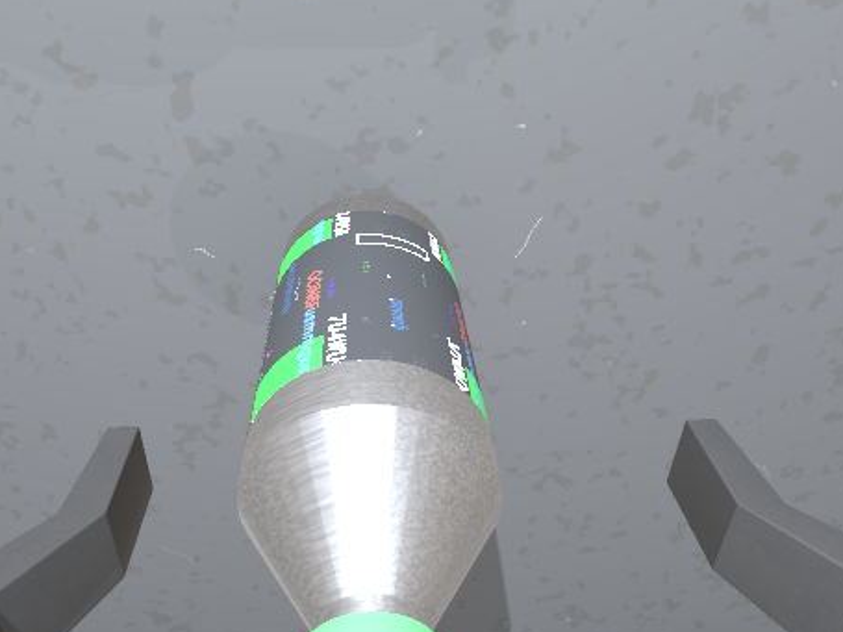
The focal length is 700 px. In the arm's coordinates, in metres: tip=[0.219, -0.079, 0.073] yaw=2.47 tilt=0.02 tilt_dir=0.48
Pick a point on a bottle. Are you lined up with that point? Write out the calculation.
Bottle: at (369, 460)
Where the gripper would land: (385, 158)
Gap right in the image ≈ -0.007 m
Gap up in the image ≈ -0.021 m
Image right, in the arm's axes = (cos(yaw), sin(yaw)) = (cos(2.47), sin(2.47)) = (-0.783, 0.622)
Image up, in the arm's axes = (-sin(yaw), cos(yaw)) = (-0.622, -0.783)
Move = gap right × image right + gap up × image up = -0.007 × (-0.783, 0.622) + (-0.021) × (-0.622, -0.783) = (0.019, 0.012) m
Goal = tip + move = (0.219, -0.079) + (0.019, 0.012) = (0.238, -0.067) m
Length of the move = √(0.019² + 0.012²) = 0.022 m
Lined up (within 0.02 m)? 0.022 ≥ 0.02, so no
